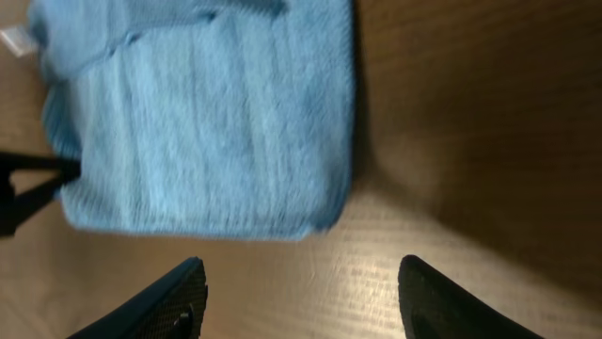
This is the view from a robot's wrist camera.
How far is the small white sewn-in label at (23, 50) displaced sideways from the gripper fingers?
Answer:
Something like 0.297 m to the left.
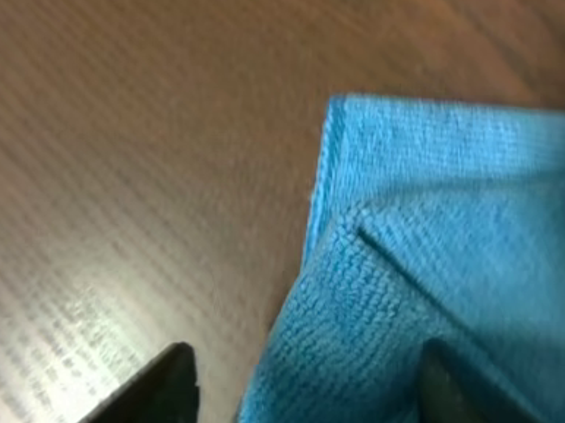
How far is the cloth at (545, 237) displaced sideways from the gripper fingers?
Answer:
Something like 0.057 m to the right.
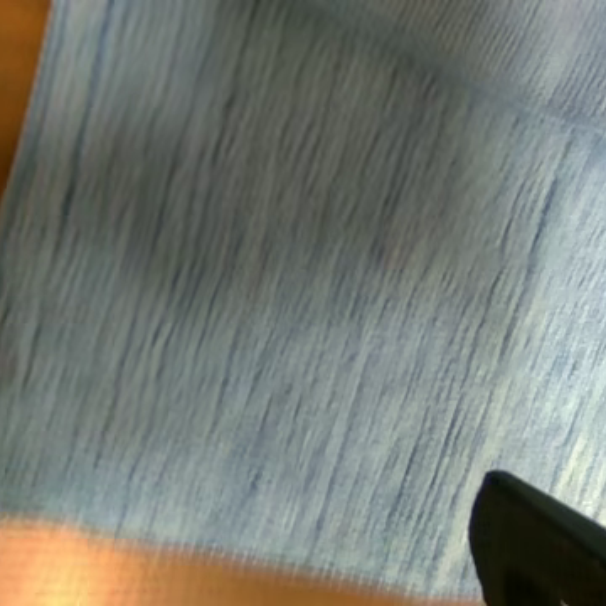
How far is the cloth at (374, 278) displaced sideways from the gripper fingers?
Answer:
Something like 0.039 m to the right.
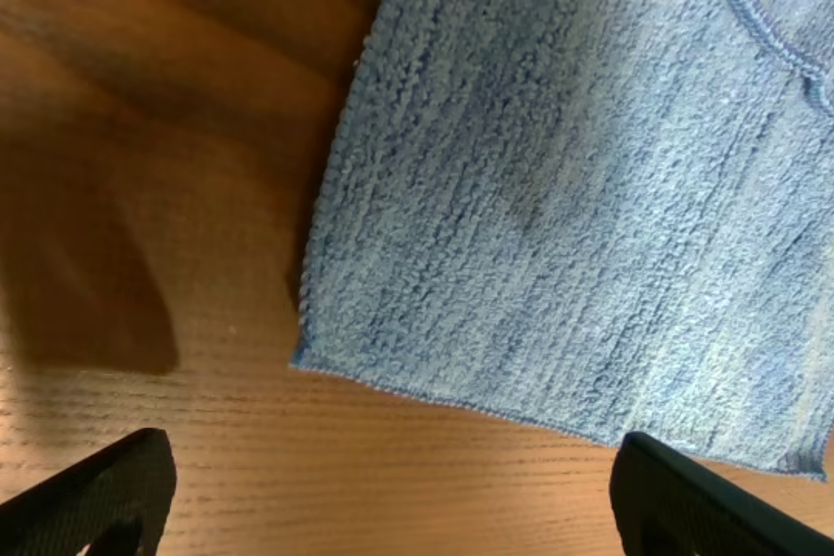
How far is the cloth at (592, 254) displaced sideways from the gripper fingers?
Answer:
Something like 0.062 m to the right.
